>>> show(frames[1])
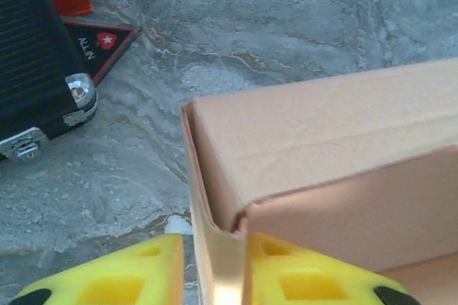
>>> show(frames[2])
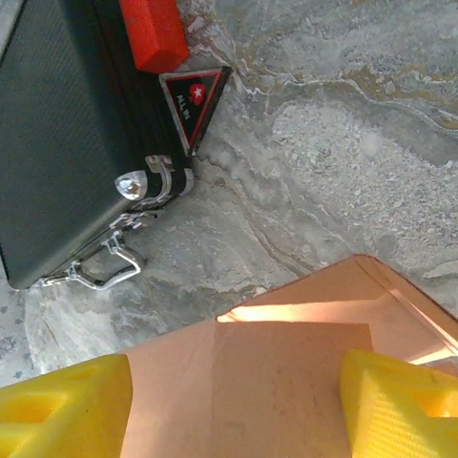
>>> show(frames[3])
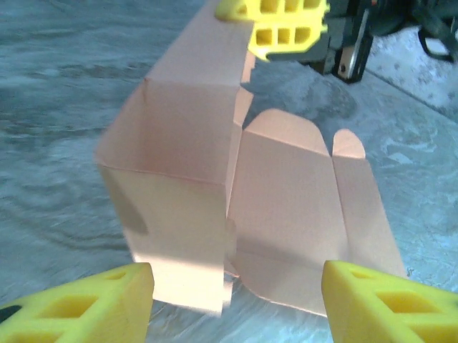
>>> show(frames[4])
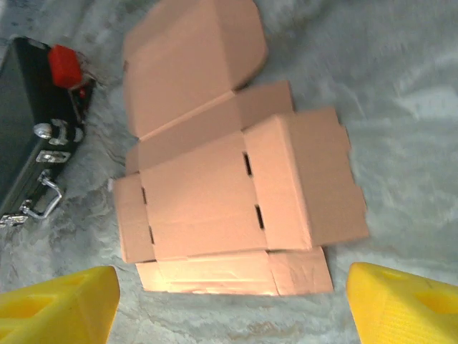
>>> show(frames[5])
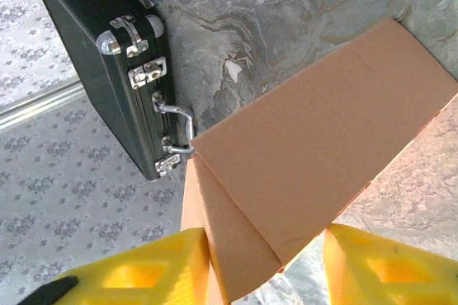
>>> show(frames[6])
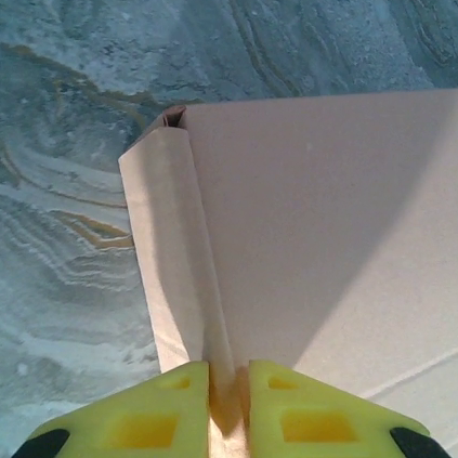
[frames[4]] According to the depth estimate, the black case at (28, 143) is 40 cm from the camera.
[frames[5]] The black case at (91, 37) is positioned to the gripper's left.
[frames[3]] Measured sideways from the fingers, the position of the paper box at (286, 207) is 4 cm to the right.
